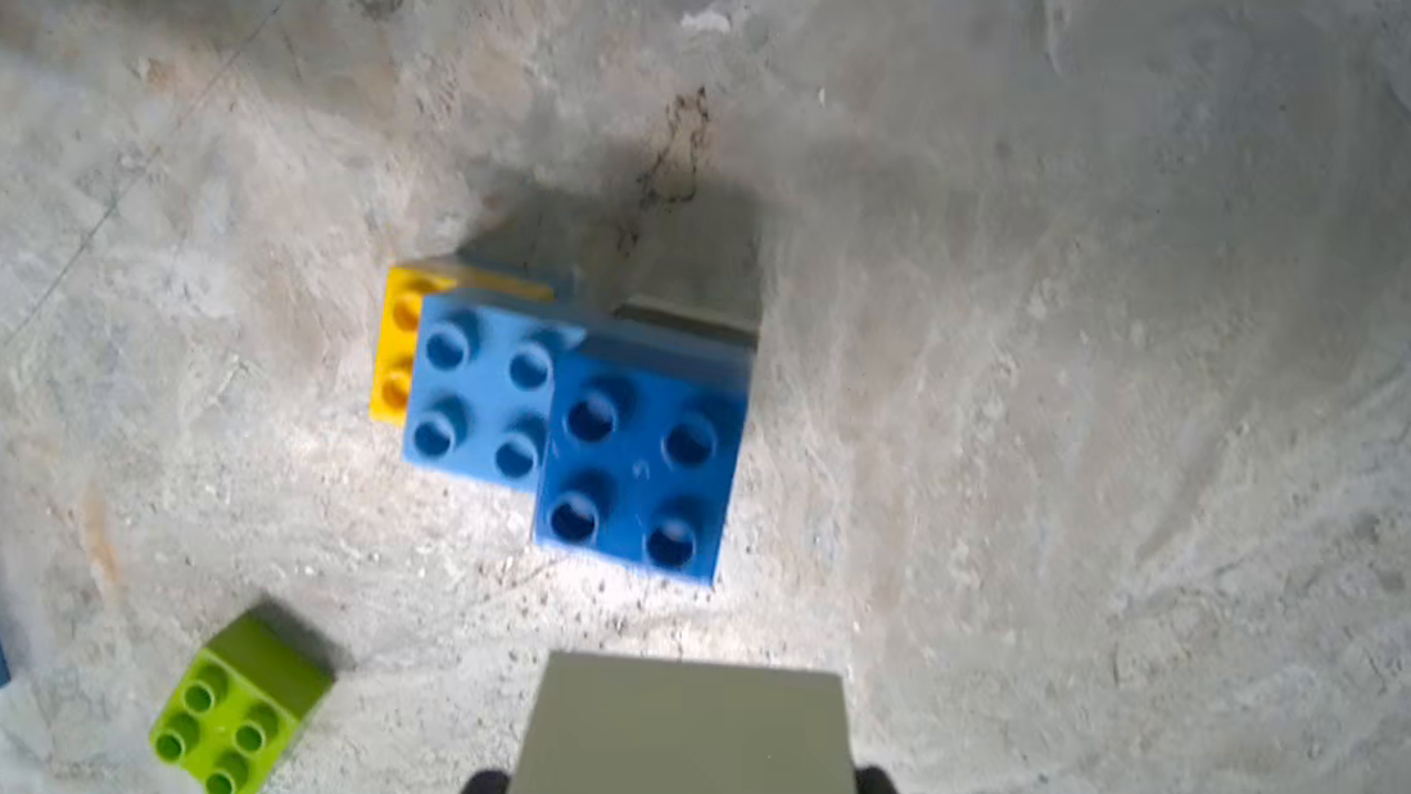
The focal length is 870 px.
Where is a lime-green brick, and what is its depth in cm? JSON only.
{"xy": [244, 707], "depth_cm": 22.6}
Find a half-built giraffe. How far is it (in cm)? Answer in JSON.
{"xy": [570, 414], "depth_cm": 15.2}
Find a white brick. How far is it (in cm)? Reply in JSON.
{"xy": [687, 732], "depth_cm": 7.8}
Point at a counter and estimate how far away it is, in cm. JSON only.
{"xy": [1275, 361], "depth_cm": 20.8}
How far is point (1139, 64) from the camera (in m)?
0.201
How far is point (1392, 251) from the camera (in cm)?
20.2
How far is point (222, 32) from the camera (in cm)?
21.7
